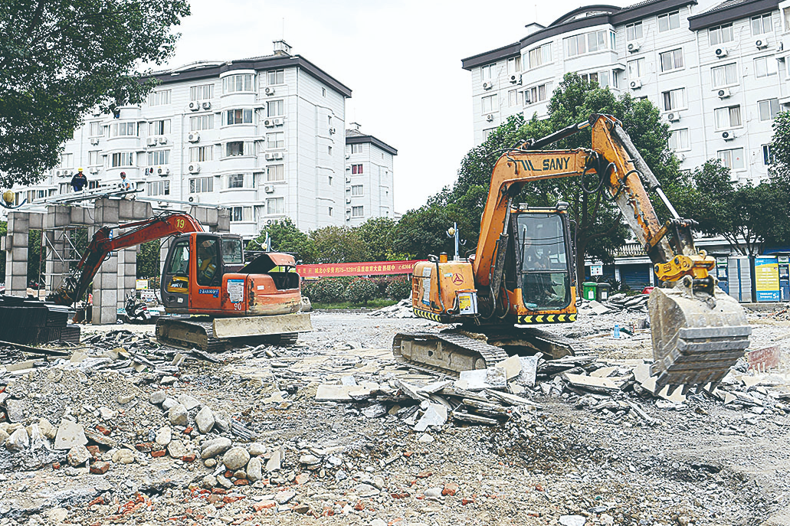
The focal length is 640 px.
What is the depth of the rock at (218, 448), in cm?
655.9
